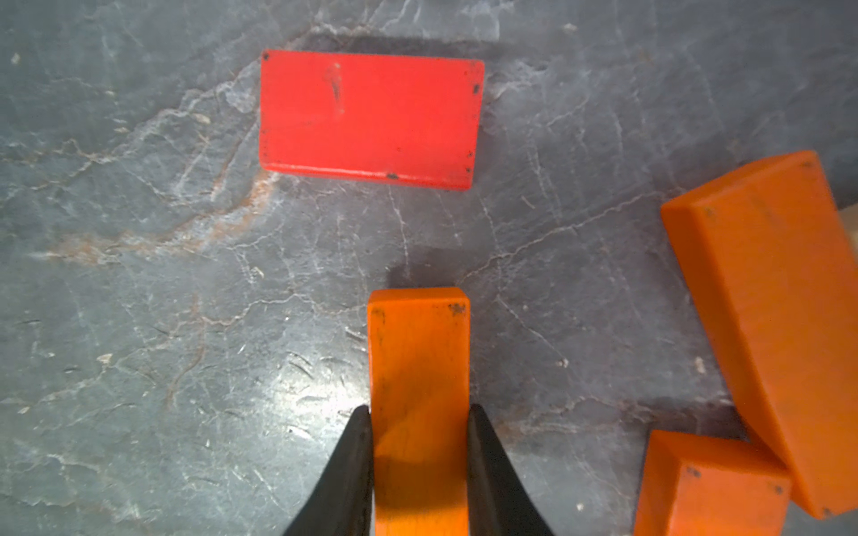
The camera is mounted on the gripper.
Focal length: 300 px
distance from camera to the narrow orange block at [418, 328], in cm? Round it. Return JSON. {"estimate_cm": 8}
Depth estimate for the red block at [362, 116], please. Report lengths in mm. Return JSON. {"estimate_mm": 83}
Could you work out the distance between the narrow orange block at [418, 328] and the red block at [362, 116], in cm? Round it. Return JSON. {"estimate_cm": 6}
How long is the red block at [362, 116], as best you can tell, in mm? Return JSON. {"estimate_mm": 61}
